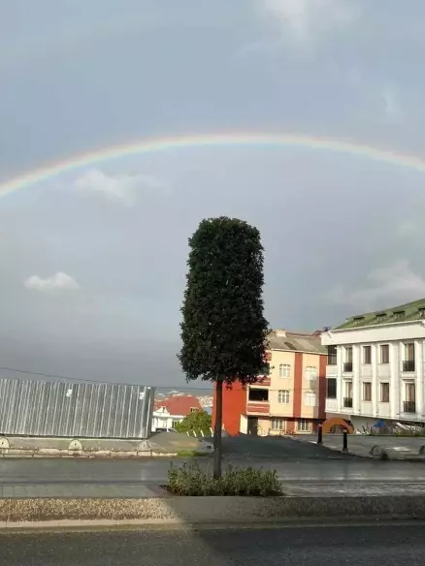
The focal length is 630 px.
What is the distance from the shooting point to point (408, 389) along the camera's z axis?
66.2 meters

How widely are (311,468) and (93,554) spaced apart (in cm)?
1616

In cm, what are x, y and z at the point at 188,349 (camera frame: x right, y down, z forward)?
(-46, 128, 1237)

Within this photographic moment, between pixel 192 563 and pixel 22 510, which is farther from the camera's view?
pixel 22 510

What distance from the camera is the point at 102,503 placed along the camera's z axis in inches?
371

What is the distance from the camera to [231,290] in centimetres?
1211

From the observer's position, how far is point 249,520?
33.6 ft

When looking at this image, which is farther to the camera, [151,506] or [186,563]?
[151,506]

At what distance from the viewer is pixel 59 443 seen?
92.7 ft

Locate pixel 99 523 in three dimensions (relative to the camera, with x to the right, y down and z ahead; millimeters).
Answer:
(-1613, 3434, 9353)

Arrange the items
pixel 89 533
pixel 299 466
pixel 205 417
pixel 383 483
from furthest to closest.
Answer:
pixel 205 417
pixel 299 466
pixel 383 483
pixel 89 533

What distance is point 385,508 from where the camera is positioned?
1101 cm

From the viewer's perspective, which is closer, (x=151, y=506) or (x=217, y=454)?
(x=151, y=506)

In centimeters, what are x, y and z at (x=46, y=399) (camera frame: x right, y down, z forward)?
(-800, 560, 3105)

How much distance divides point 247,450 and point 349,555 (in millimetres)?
21171

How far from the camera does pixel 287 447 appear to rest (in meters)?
30.3

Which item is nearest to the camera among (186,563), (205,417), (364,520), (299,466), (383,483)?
(186,563)

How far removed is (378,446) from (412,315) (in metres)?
42.5

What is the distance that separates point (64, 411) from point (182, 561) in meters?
24.5

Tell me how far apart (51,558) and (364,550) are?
3976mm

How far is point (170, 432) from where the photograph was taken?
32.6m

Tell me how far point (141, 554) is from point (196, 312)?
17.0ft

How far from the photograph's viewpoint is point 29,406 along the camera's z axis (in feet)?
101
